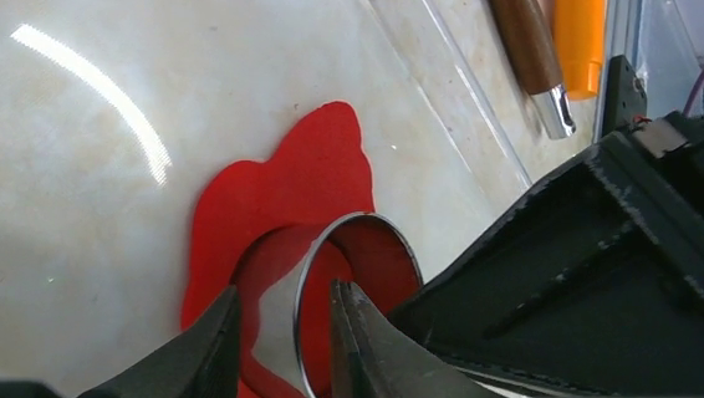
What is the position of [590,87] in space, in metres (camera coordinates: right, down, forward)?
(0.165, -0.077, 0.399)

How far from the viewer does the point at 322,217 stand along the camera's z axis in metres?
0.21

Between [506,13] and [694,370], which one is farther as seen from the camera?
[506,13]

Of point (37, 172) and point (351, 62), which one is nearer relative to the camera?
point (37, 172)

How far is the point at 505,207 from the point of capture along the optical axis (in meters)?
0.34

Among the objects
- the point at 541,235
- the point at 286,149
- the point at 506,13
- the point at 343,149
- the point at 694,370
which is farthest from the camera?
the point at 506,13

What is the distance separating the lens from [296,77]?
0.22 metres

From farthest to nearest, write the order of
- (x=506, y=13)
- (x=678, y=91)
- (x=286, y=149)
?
(x=678, y=91)
(x=506, y=13)
(x=286, y=149)

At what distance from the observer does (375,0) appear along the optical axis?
0.859 ft

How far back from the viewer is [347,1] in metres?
0.25

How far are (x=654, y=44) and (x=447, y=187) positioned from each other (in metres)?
0.45

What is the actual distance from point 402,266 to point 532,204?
6.4 cm

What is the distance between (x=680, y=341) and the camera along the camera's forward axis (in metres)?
0.13

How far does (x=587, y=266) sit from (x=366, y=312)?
0.190 ft

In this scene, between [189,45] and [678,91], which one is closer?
[189,45]

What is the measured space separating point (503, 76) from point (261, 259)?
0.24m

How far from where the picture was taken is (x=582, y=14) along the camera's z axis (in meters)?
0.40

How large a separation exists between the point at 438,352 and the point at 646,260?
5.9 cm

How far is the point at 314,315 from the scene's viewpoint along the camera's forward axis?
7.97 inches

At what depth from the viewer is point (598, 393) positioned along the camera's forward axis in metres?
0.13

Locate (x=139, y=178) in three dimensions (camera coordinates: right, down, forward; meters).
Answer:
(-0.066, -0.006, 0.161)

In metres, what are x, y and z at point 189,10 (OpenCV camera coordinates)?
(-0.056, -0.065, 0.182)

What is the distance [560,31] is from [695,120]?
0.31m
